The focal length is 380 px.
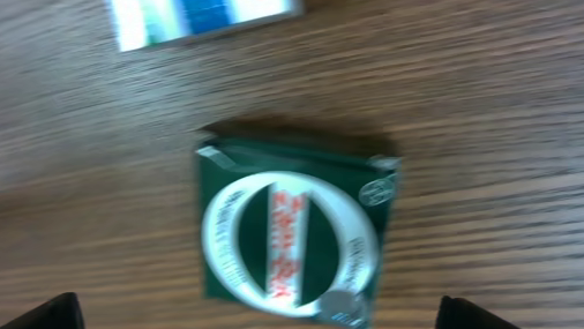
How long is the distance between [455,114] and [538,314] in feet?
0.27

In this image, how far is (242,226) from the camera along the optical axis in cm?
12.0

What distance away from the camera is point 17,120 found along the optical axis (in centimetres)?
15.9

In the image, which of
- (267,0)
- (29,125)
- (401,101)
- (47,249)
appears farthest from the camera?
(47,249)

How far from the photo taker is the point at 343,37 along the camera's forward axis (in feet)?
0.40

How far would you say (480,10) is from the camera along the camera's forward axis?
0.364ft

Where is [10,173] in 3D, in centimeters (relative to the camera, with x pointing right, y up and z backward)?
(-13.5, -0.4, -17.0)

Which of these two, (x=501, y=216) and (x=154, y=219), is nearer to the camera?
(x=501, y=216)

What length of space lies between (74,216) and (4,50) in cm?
7.7

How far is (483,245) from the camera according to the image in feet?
0.44

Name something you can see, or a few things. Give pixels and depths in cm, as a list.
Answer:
- green box (296, 237): 11.7 cm

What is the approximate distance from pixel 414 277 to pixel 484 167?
4.9 centimetres

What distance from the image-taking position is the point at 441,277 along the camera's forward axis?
0.14 metres

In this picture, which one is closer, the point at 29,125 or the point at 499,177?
the point at 499,177

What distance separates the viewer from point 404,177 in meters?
0.13

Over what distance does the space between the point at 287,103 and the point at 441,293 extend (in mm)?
93

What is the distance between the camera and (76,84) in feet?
0.48

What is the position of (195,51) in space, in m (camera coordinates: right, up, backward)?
(-0.034, 0.040, -0.132)
